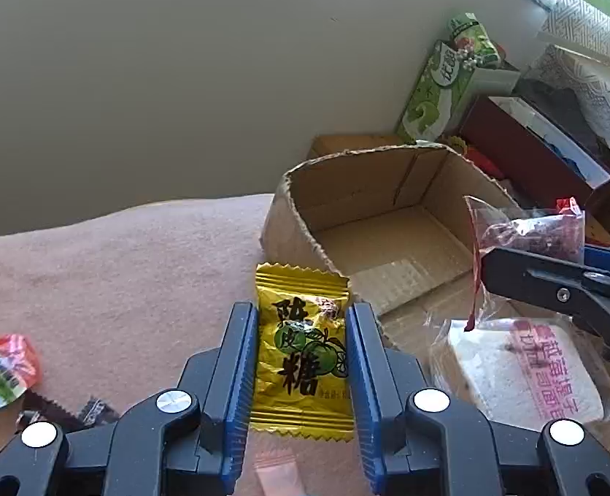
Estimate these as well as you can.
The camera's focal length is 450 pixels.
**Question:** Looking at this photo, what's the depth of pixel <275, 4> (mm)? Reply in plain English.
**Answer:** The estimated depth of pixel <275, 4> from the camera is 617 mm.

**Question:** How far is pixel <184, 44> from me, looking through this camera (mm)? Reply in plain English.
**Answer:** Pixel <184, 44> appears at a camera distance of 596 mm.

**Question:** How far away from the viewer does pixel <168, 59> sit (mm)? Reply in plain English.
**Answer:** By my estimate, pixel <168, 59> is 602 mm from the camera.

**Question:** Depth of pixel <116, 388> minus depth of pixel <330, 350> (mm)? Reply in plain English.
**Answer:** The distance from the camera to pixel <116, 388> minus the distance to pixel <330, 350> comes out to 93 mm.

